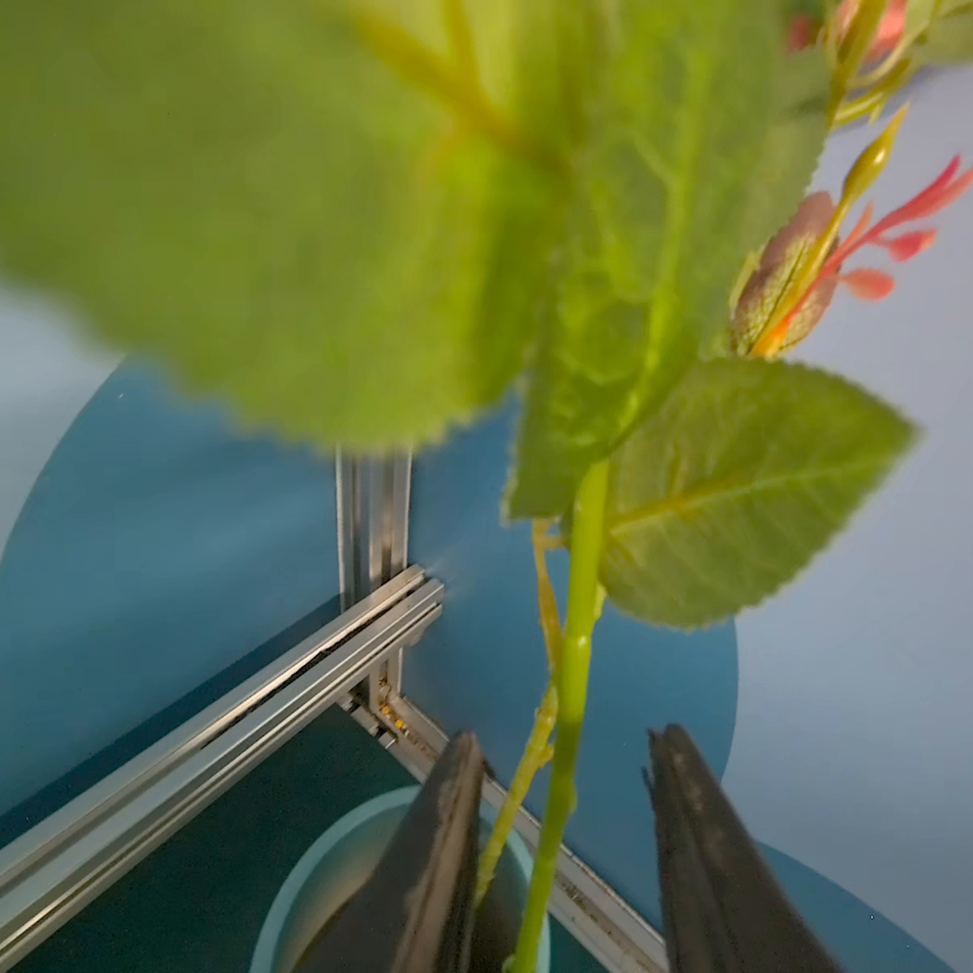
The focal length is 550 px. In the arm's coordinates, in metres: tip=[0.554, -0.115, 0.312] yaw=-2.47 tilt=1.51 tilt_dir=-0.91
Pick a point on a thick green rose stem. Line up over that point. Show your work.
Thick green rose stem: pixel (575, 660)
Spot straight below the gripper: (584, 774)
Gap right in the picture ≈ -0.006 m
Gap up in the picture ≈ 0.002 m
Picture right, in the arm's axes = (cos(yaw), sin(yaw)) = (cos(-2.47), sin(-2.47)) = (-0.783, -0.622)
Picture up, in the arm's axes = (-sin(yaw), cos(yaw)) = (0.622, -0.783)
Move = gap right · picture right + gap up · picture up = -0.006 · (-0.783, -0.622) + 0.002 · (0.622, -0.783) = (0.006, 0.002) m
Goal = tip + move = (0.554, -0.115) + (0.006, 0.002) = (0.560, -0.113) m
Length of the move = √(0.006² + 0.002²) = 0.006 m
Lined up before moving (within 0.02 m)? 0.006 < 0.02, so yes
